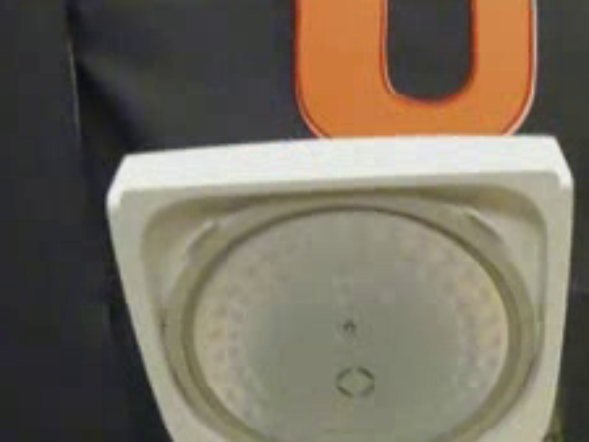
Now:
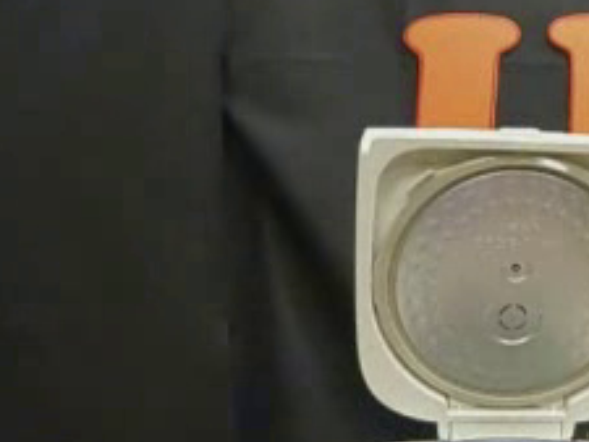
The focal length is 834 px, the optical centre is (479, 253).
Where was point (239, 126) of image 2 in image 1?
[97, 84]
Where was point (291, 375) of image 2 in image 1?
hidden
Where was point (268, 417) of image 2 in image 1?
hidden
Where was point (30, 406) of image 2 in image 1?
out of view
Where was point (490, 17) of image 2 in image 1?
out of view
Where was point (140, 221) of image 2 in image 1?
out of view
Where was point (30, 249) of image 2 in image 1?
out of view
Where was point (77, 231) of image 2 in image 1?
out of view
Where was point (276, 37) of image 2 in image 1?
out of view
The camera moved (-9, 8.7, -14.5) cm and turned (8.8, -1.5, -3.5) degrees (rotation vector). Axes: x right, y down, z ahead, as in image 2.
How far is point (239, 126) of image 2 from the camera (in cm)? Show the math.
Same point in image 1: (97, 84)
Lens distortion: too large to triangulate
Depth by eye ≈ 109.6 cm
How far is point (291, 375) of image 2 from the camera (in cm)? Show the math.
Same point in image 1: hidden, so can't triangulate
Depth by eye ≈ 113.3 cm
